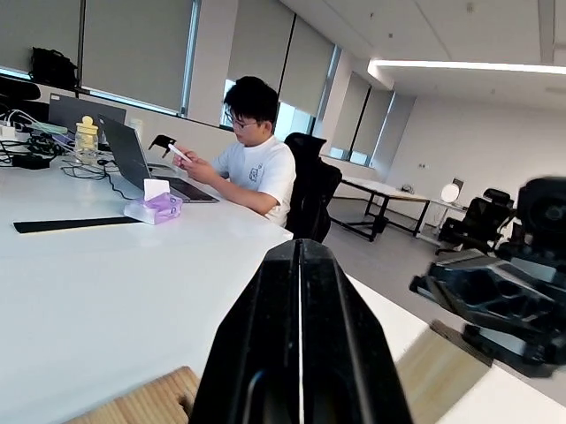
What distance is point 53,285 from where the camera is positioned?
420 mm

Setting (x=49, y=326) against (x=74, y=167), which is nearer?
(x=49, y=326)

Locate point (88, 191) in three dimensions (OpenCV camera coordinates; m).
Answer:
(-0.623, -0.118, 0.823)

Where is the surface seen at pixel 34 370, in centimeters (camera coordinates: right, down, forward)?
(-28.4, 15.5, 29.1)

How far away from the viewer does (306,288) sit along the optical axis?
0.07 metres

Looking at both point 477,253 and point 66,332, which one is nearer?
point 477,253

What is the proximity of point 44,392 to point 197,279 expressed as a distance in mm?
286

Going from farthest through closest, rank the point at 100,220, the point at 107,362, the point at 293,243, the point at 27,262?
1. the point at 100,220
2. the point at 27,262
3. the point at 107,362
4. the point at 293,243

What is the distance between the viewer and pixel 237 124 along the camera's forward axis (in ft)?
3.76

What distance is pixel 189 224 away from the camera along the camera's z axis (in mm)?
795

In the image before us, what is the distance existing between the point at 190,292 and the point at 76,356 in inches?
7.54

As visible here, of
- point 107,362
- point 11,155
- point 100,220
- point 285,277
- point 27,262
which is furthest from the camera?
point 11,155

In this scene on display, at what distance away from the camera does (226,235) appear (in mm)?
794

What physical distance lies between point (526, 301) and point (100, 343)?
17.28 inches

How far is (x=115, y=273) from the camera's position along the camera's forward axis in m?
0.49

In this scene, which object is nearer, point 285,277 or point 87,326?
point 285,277

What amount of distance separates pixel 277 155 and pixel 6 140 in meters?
1.01

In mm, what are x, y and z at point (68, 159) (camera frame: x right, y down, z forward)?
(-886, -279, 1062)

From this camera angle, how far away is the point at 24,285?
15.79 inches

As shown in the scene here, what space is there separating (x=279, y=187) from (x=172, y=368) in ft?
3.00

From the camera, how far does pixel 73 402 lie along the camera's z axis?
10.78 inches

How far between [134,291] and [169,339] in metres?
0.13

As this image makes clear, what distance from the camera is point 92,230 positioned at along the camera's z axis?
61.0cm
